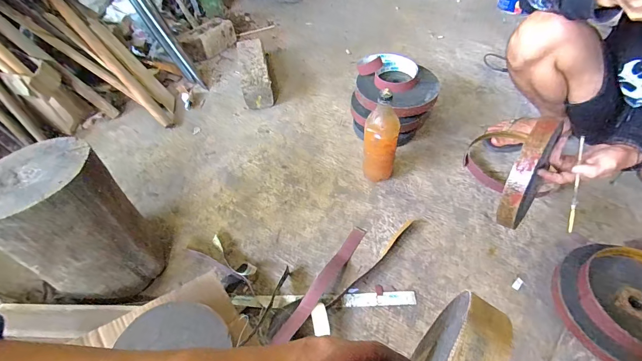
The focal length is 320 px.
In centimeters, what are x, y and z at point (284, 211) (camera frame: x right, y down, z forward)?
(-9.6, 8.1, 85.3)

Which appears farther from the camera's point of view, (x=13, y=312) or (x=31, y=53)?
(x=31, y=53)

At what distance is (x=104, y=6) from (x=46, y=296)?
114.9cm

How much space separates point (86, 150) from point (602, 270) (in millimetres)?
959

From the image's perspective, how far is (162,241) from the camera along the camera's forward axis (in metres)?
0.782

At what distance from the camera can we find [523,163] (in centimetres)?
53.6

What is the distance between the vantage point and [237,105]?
3.835ft

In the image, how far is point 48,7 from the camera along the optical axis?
3.942 feet

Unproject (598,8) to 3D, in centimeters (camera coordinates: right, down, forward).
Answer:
(44.9, -27.8, 52.3)

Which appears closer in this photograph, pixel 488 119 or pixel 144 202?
pixel 144 202

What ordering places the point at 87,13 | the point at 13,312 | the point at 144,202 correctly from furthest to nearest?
the point at 87,13, the point at 144,202, the point at 13,312

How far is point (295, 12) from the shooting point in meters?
1.709

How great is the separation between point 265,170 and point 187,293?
413 millimetres

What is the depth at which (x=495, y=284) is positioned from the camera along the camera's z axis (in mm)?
695

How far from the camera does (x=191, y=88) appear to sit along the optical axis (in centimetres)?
123.7

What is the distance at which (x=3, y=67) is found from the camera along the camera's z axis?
3.239 ft

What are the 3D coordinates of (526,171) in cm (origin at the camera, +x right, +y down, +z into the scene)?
(34.0, -1.5, 53.3)

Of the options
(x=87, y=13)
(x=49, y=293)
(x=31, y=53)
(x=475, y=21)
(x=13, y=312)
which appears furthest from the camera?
(x=475, y=21)

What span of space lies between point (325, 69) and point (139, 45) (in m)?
0.746

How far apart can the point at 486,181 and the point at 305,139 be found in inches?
21.13

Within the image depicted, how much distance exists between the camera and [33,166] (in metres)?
0.586

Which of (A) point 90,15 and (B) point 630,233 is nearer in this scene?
(B) point 630,233

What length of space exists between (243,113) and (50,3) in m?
0.867
